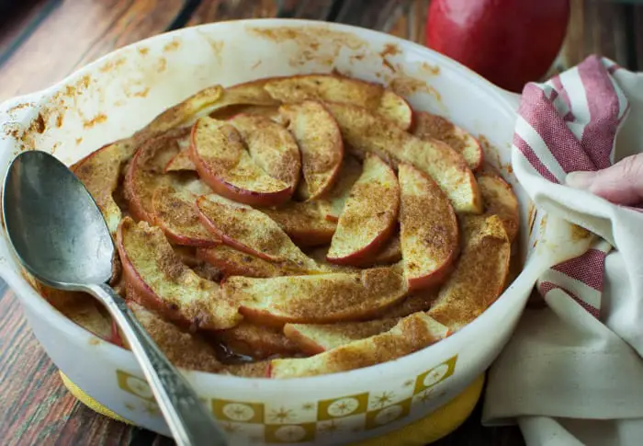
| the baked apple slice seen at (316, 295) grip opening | 2 centimetres |
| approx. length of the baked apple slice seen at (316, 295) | 7 centimetres |
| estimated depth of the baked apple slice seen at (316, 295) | 49 centimetres |
